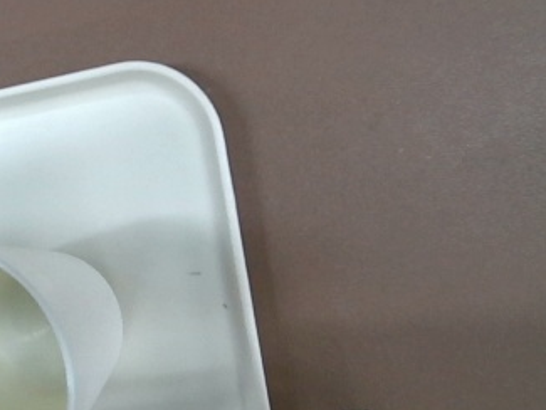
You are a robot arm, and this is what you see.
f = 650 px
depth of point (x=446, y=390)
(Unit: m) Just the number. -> 0.238
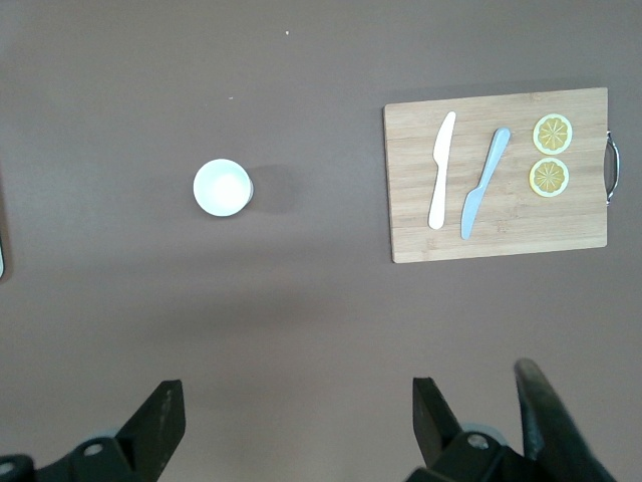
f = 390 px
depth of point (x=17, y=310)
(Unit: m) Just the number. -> 0.621
